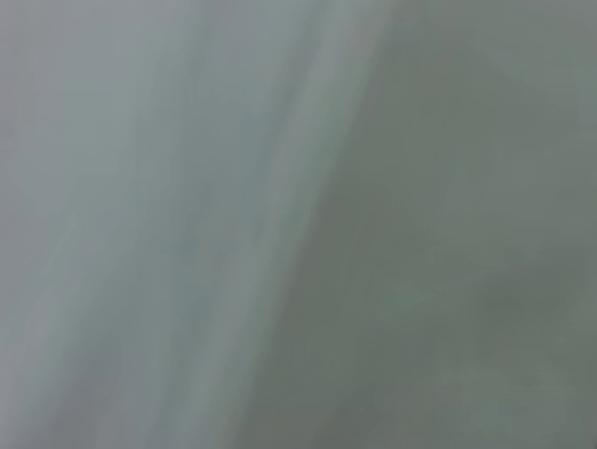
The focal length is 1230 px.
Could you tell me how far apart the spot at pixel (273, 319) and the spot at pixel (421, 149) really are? Roughly 12in.
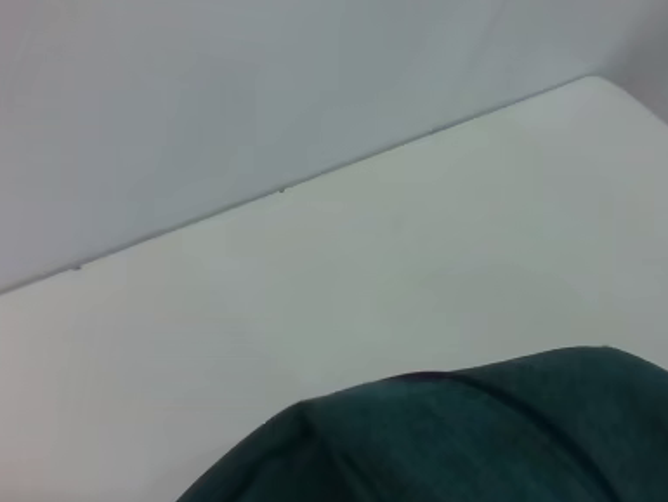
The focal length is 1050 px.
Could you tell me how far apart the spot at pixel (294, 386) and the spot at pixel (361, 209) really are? Roughly 6in.
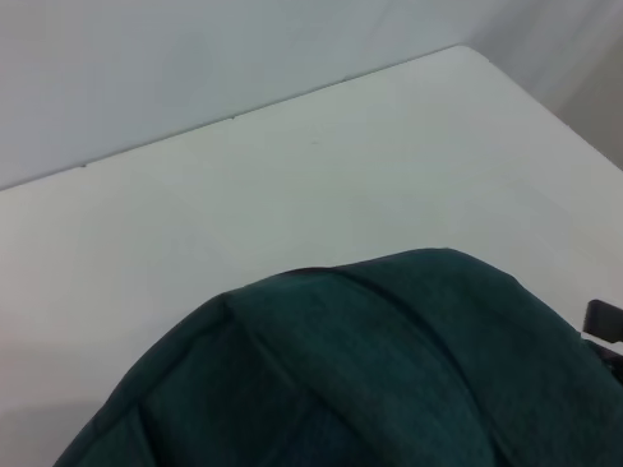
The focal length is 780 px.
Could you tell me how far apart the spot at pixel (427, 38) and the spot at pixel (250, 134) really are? Roughly 10in.
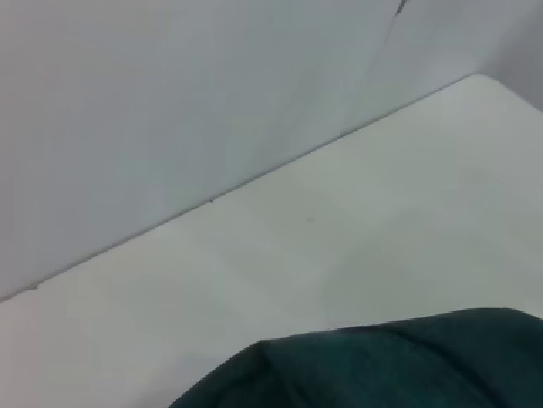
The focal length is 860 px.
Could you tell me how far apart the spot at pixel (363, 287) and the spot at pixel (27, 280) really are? Roughly 8in.
